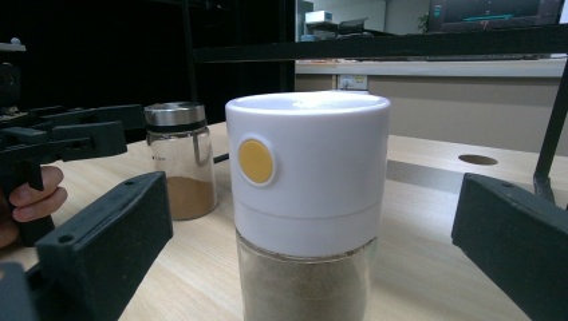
distance from camera to the white cap at pixel 308,175?
8.8 centimeters
Given 17 centimeters, is the metal-lidded jar at pixel 181,161 nearer the camera than that? (yes/no)
No
For this image, determine the depth of the spot at 263,274.
10.5 centimeters
Say the depth of the spot at 525,138.
132.5 centimeters
So which is further, the spot at 378,75 or the spot at 27,177?
The spot at 378,75
Please report the distance between the lens and the spot at 190,55.
39.7 centimeters
quick q: the spot at 227,304 farther from cam than the spot at 291,282? (yes/no)
Yes
how far is the white cap at pixel 308,175 from the metal-lidded jar at pixel 181,161 in real life
23.2 centimeters
